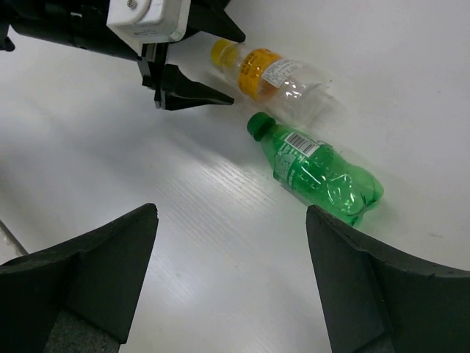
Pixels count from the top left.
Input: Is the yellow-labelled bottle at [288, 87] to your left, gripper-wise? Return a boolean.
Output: false
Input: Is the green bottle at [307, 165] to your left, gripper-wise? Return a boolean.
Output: false
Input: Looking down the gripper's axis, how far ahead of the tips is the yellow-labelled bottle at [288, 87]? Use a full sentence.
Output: Measured along the approach axis, the fingertips are short of the yellow-labelled bottle at [288, 87] by 17.5 centimetres.
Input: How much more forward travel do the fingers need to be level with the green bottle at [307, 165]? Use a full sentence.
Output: The gripper's remaining advance to be level with the green bottle at [307, 165] is 9.8 centimetres.
